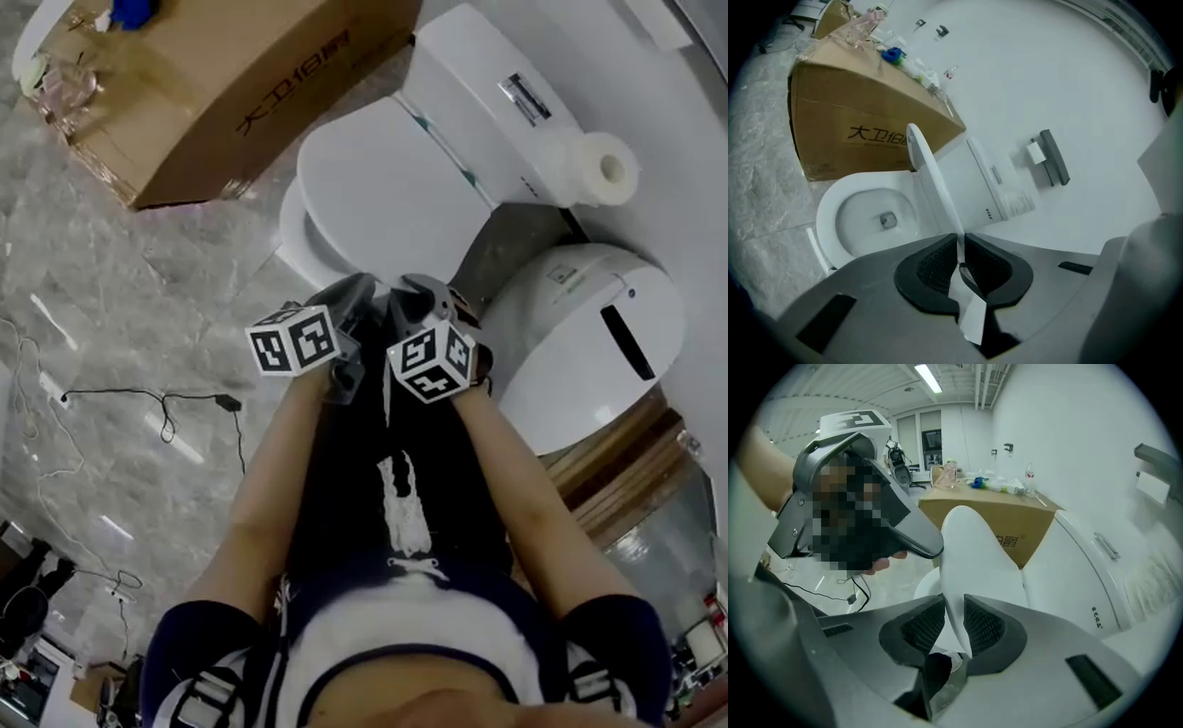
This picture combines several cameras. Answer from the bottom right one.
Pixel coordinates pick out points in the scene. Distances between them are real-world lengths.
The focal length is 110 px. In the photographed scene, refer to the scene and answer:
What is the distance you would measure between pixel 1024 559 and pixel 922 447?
4417mm

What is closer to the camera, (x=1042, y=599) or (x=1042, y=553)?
(x=1042, y=599)

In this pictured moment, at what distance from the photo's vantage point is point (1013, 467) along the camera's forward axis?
44.15 inches

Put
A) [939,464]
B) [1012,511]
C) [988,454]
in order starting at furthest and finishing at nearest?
[939,464]
[988,454]
[1012,511]

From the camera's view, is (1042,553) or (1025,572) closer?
(1042,553)

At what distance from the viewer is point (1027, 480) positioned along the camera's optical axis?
659mm

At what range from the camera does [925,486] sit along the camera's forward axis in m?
3.168

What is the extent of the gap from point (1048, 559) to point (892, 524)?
0.414m

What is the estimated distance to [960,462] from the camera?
2914mm

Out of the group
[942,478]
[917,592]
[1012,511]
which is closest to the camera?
[917,592]

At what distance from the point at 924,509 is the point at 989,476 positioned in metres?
1.712

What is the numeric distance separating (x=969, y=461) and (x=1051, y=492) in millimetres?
3234

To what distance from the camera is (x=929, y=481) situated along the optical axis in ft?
11.238

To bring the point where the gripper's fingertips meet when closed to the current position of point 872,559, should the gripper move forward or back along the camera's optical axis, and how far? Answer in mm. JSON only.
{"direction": "back", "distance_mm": 20}

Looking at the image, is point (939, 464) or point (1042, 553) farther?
point (939, 464)

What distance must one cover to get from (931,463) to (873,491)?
14.265 feet

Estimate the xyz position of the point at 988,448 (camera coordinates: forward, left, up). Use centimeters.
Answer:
(252.9, -96.1, 286.7)

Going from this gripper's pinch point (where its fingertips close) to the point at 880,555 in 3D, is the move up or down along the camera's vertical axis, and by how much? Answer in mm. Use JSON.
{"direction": "up", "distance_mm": 42}

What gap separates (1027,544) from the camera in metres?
0.581

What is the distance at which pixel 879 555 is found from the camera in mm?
90

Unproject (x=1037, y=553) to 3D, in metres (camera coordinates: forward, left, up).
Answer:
(0.364, -0.319, -0.033)

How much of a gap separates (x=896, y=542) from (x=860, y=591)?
1104mm

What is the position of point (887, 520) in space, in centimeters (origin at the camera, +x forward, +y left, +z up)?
(6.8, 4.8, 1.7)

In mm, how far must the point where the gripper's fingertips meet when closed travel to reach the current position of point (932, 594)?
364

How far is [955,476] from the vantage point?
644 mm

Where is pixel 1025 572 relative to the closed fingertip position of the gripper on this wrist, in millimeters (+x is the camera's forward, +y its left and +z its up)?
(318, -319, -71)

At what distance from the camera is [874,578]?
0.841 metres
